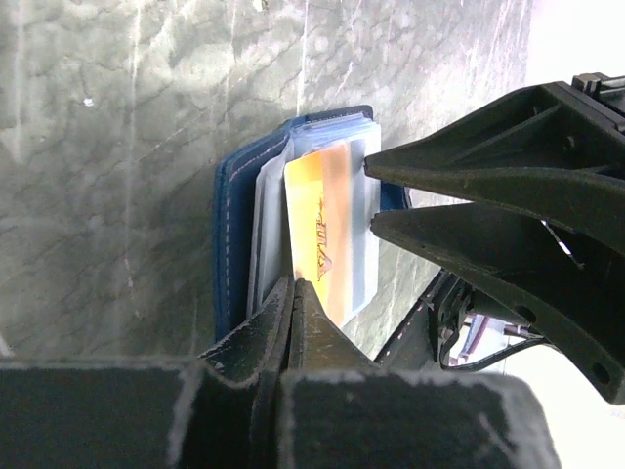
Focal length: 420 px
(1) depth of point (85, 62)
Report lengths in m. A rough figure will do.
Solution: Maybe 0.11 meters.
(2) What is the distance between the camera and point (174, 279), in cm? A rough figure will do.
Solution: Depth: 14 centimeters.
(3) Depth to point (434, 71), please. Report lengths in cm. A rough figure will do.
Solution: Its depth is about 29 centimeters.
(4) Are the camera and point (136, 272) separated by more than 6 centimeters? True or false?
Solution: True.
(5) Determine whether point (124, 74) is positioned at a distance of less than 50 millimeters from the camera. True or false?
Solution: False.
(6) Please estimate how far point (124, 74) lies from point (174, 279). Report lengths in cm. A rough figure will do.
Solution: roughly 7 centimeters
